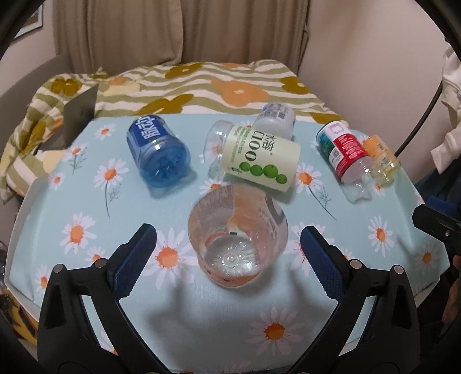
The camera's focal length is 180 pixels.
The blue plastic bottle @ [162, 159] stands 6 centimetres high.
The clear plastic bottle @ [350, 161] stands 6 centimetres high.
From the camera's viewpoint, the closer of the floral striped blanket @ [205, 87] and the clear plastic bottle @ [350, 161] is the clear plastic bottle.
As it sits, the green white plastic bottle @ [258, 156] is 6 centimetres tall.
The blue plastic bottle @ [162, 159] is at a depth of 18 centimetres.
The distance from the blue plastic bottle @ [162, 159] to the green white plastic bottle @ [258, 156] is 10 centimetres.
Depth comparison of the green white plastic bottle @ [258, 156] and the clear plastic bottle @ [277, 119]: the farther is the clear plastic bottle.
